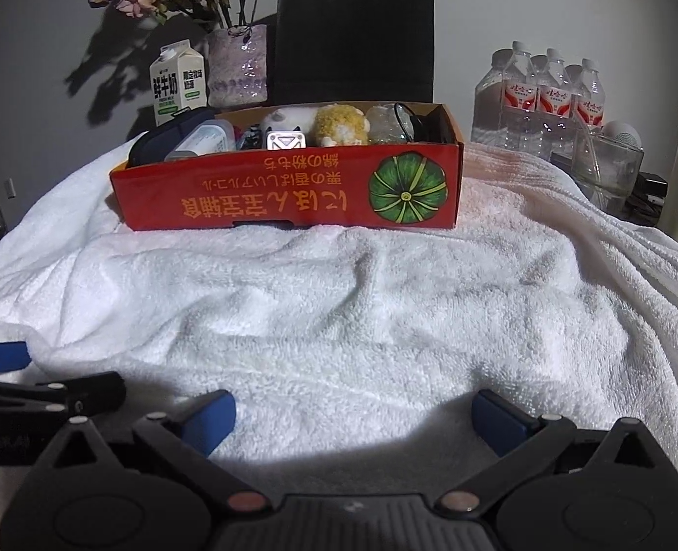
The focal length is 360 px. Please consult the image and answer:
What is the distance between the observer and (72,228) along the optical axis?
0.34 metres

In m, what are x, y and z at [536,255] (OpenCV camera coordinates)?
(0.143, -0.017, 0.237)

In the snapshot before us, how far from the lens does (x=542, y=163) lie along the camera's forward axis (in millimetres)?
325

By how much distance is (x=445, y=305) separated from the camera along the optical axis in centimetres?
18.9

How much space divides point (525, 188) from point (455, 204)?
0.10 metres

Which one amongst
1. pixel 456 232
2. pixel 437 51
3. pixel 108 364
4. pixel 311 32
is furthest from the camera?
pixel 437 51

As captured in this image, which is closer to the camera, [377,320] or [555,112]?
[377,320]

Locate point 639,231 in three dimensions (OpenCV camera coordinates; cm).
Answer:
(26.1, -4.6, 23.8)

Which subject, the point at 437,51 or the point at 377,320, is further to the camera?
the point at 437,51

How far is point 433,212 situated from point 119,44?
35.35 inches

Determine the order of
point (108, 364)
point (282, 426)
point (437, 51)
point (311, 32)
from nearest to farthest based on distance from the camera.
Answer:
point (282, 426), point (108, 364), point (311, 32), point (437, 51)

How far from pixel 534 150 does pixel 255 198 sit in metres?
0.52

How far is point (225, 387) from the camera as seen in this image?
14.4 centimetres

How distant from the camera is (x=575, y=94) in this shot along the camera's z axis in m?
0.46

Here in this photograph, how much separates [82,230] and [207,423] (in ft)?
1.18

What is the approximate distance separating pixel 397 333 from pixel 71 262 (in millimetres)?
239

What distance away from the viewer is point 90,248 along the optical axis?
9.00 inches

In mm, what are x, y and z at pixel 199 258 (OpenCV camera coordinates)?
(-88, -12, 218)

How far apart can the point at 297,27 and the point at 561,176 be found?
0.44m

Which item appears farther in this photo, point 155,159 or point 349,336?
point 155,159

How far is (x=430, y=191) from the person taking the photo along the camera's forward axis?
255 millimetres

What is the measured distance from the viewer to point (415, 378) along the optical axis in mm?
145

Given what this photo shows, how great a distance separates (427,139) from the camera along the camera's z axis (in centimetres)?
38.5
